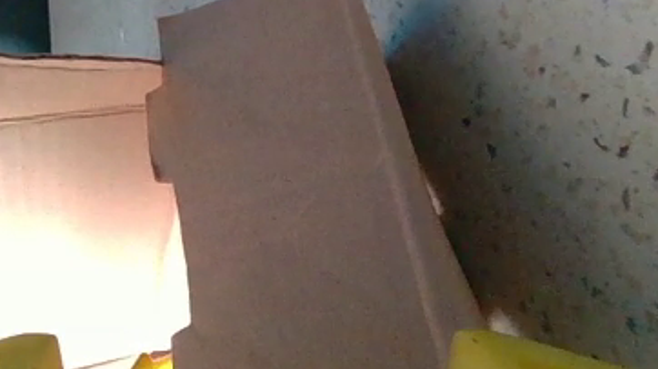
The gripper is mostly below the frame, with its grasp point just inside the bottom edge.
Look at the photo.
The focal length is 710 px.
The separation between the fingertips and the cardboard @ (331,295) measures 1 inch.
